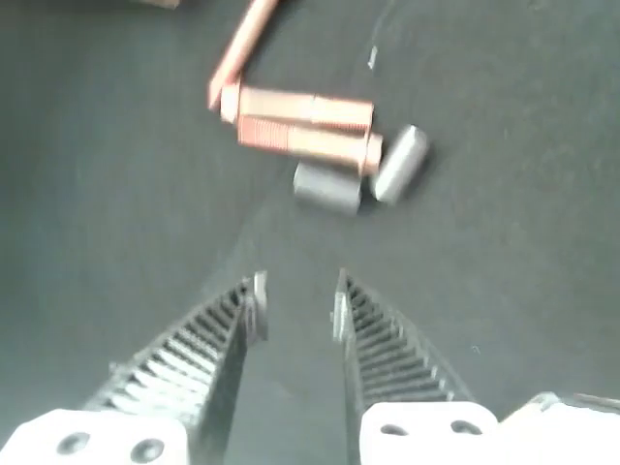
Query: Which one is less deep in the scene, pixel [99, 349] or the black table at pixel [503, 291]?
Result: The black table at pixel [503, 291].
Query: Would you say pixel [421, 187] lies more than 20 in from where the camera is? Write 1 for yes and 0 for no.
Result: 0
Query: Which is nearer to the camera, would you say: pixel [154, 229] or pixel [266, 66]?
Result: Pixel [266, 66].
Query: What's the z-distance of pixel [611, 29] from the camera, in inches?
Result: ~7.3 in.
Query: Length of the straight line joining the black table at pixel [503, 291] and pixel [35, 199], in inches?
Result: ~10.7 in.
Query: Depth of pixel [35, 199] from the viewer, in inches?
Result: ~10.2 in.
